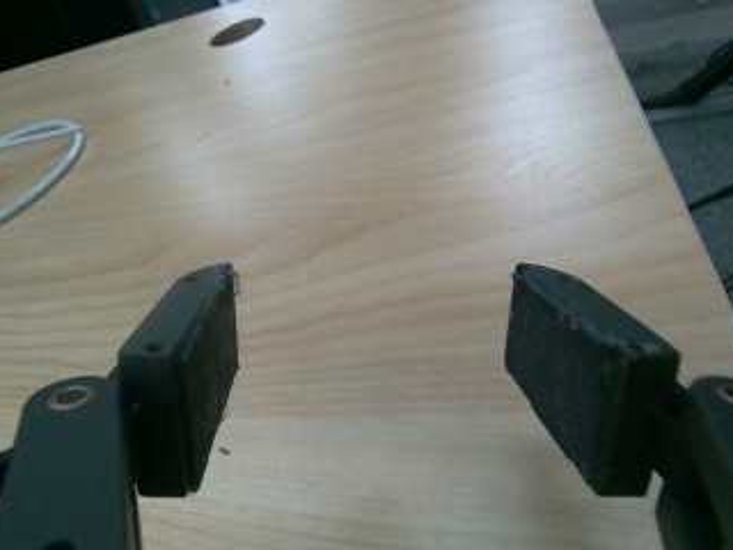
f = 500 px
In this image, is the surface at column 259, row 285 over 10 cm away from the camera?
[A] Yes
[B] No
A

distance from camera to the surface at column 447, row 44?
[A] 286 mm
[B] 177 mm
A

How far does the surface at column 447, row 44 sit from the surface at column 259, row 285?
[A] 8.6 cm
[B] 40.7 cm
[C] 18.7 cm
C

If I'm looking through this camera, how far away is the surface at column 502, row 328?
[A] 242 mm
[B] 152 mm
B

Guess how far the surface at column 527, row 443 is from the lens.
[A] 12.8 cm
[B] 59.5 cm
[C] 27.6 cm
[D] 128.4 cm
A

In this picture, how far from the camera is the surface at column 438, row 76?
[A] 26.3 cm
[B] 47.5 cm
A

